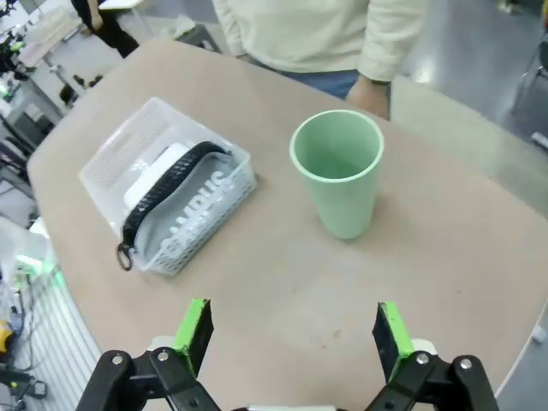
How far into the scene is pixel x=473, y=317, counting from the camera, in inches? 10.6
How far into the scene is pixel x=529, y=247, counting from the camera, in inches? 10.8
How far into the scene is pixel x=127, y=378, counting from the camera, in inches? 3.4
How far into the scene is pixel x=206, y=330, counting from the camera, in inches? 5.2
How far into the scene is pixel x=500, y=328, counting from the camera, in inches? 10.0
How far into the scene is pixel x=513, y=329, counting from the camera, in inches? 9.7
